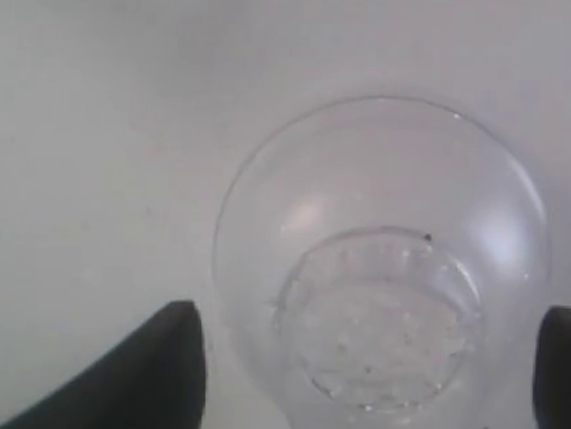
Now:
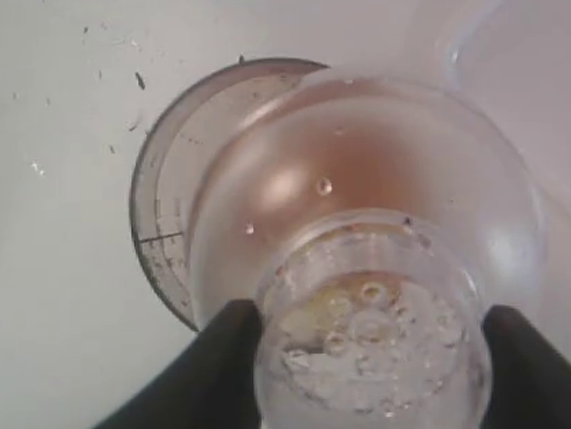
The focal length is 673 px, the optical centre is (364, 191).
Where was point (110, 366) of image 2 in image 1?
out of view
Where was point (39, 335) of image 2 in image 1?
out of view
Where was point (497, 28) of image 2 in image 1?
out of view
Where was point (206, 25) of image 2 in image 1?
out of view
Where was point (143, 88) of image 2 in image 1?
out of view
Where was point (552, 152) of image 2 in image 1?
out of view
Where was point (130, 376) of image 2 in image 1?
out of view
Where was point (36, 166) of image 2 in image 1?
out of view
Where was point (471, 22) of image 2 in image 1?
out of view
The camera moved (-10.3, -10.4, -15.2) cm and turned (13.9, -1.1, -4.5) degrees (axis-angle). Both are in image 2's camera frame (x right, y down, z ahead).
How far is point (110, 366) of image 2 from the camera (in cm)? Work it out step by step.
In image 1: out of view, so can't triangulate
Depth ≈ 33.6 cm
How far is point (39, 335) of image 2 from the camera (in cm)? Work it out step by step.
In image 1: out of view, so can't triangulate
Depth ≈ 33.8 cm
